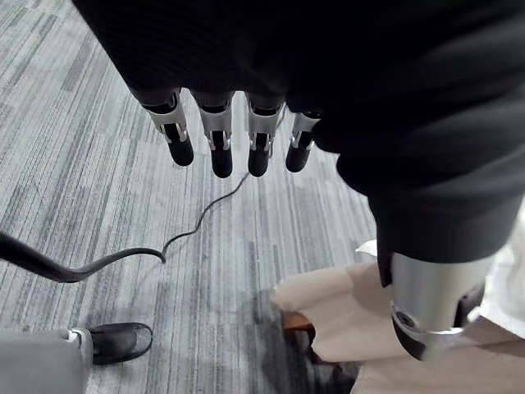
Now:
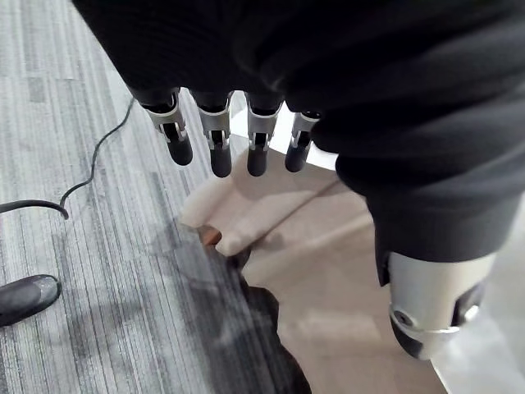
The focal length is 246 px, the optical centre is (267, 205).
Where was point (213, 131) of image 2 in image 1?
on the gripper
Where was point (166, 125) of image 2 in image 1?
on the gripper
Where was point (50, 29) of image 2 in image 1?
hidden
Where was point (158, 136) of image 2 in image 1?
[259, 209]
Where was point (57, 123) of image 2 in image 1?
[187, 187]
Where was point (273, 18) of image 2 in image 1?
on the gripper
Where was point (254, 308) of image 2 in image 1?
out of view
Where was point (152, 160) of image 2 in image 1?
[250, 229]
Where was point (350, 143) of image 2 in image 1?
on the gripper
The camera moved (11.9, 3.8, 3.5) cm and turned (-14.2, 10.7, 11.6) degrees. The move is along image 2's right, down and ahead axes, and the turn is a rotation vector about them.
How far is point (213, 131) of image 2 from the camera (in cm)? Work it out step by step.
In image 1: it moves with the camera, so can't triangulate
Depth ≈ 14.8 cm
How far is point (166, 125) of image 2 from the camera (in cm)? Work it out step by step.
In image 1: it moves with the camera, so can't triangulate
Depth ≈ 13.4 cm
